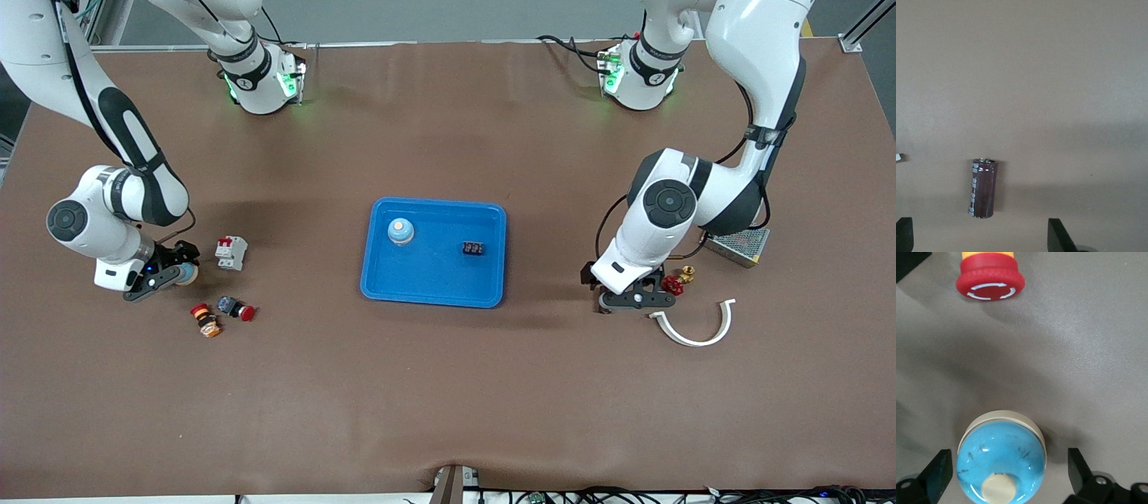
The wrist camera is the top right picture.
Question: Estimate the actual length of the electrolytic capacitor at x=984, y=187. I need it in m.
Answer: 0.065 metres

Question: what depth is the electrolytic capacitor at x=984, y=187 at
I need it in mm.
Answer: 246 millimetres

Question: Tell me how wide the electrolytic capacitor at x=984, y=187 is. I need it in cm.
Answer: 2.5 centimetres

